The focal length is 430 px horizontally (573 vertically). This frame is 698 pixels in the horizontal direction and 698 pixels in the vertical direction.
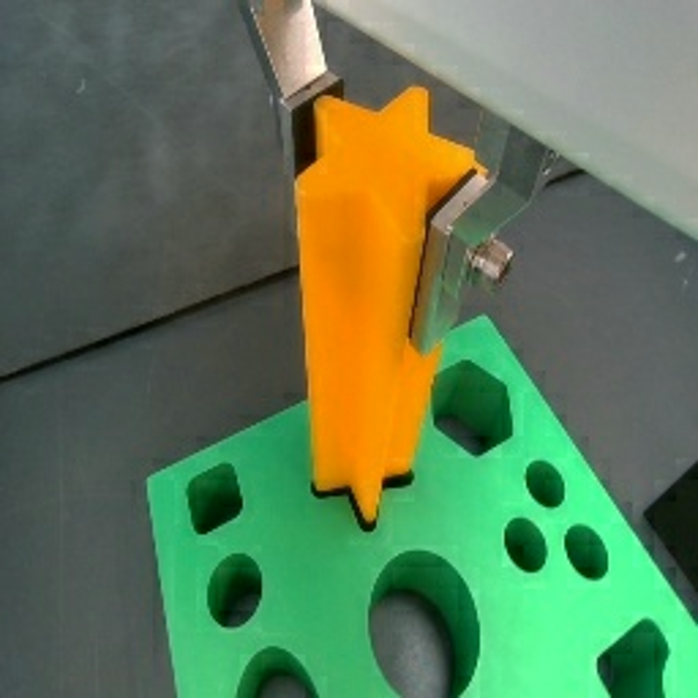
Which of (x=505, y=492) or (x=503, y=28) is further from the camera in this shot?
(x=505, y=492)

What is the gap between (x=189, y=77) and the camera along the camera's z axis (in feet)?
1.102

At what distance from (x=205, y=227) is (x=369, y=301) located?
0.834 ft

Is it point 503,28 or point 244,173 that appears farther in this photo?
point 244,173

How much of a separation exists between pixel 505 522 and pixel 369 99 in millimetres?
295

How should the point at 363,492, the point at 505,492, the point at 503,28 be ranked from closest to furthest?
the point at 503,28 < the point at 363,492 < the point at 505,492

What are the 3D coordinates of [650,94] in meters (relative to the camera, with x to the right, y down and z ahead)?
(0.044, -0.028, 0.061)

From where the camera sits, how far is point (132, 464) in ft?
0.958

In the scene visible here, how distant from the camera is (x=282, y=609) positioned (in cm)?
20.4

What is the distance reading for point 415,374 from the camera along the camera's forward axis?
0.545 feet

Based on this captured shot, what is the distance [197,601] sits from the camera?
0.204m

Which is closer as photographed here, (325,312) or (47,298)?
(325,312)

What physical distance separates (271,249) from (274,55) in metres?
0.248

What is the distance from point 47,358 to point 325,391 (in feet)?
0.880

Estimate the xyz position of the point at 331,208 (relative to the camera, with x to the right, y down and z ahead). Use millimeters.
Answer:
(-3, -31, 122)

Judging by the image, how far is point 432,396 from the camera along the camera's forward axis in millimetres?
287

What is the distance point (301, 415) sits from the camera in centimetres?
25.5

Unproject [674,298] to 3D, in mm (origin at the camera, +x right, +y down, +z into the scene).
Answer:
(303, -36, 383)

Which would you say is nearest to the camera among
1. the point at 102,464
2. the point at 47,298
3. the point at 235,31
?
the point at 102,464

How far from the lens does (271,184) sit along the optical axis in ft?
1.192

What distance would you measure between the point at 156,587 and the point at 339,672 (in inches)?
4.97

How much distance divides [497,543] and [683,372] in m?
0.240

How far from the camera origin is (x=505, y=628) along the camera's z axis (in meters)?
0.201
